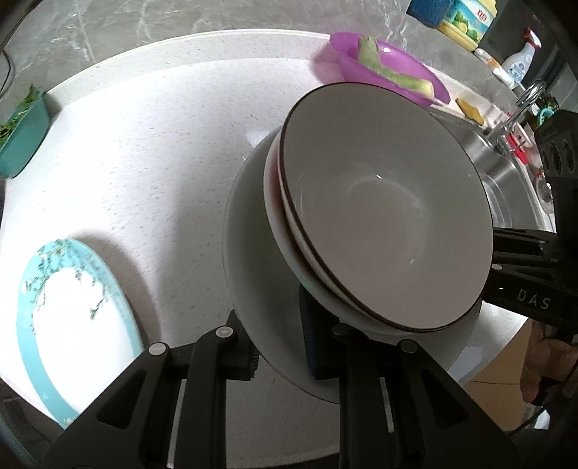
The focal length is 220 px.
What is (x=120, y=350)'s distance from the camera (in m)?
0.129

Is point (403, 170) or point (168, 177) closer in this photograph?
point (403, 170)

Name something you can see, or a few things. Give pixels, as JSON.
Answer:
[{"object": "turquoise floral plate", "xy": [72, 318]}, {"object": "plain white round plate", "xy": [249, 252]}]

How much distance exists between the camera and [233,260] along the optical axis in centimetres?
8.9

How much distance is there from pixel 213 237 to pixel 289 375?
5.06 inches

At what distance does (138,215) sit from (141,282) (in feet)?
0.199

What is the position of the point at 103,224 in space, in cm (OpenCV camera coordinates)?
(-17.7, -1.1, 16.1)

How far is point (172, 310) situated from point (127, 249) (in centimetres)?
6.9

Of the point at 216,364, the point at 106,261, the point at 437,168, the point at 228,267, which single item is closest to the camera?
the point at 216,364

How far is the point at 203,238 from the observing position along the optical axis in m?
0.172

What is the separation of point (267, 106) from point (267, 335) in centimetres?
24.7

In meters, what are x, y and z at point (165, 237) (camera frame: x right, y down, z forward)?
(-0.101, 0.002, 0.167)

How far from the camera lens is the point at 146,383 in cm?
4.8

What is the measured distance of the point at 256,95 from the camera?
0.239 m

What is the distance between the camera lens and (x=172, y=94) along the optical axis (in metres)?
0.227

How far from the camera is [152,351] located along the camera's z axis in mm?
63

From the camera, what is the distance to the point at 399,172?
0.120 metres

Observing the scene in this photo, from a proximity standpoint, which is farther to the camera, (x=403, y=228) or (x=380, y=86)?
(x=380, y=86)
